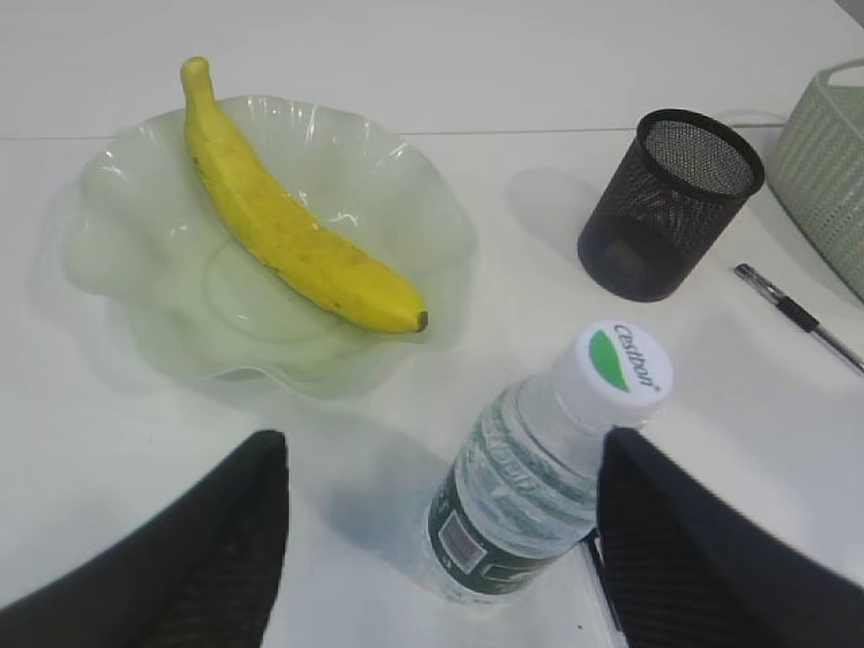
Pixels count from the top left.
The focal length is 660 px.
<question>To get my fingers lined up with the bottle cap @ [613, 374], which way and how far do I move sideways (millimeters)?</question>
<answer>51 millimeters right</answer>
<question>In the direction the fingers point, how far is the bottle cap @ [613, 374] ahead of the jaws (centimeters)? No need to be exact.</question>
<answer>7 centimeters</answer>
